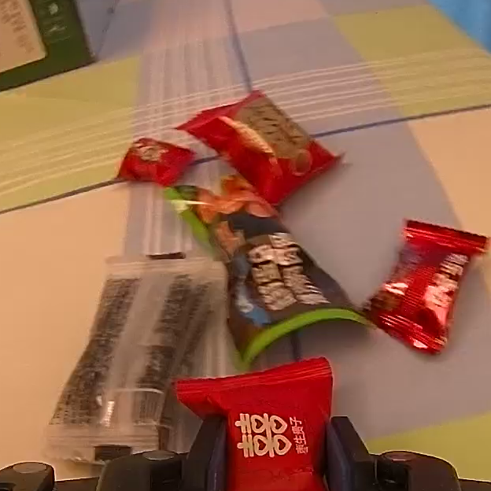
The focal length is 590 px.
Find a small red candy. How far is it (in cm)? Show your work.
Location: (156, 160)
Edges: (123, 157), (188, 169)
Span in the image = √((188 - 123)² + (169 - 157)²) = 66 px
Real span ≈ 3.4 cm
Distance = focal length × real span / span in the image = 590 × 3.4 / 66 = 30.4 cm
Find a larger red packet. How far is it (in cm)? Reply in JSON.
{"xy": [265, 145], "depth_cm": 26.0}
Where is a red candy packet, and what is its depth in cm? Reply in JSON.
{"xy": [270, 444], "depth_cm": 13.4}
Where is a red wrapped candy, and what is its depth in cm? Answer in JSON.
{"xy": [428, 289], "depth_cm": 20.1}
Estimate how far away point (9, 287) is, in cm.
26.1
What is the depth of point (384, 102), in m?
0.320
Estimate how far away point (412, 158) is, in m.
0.280
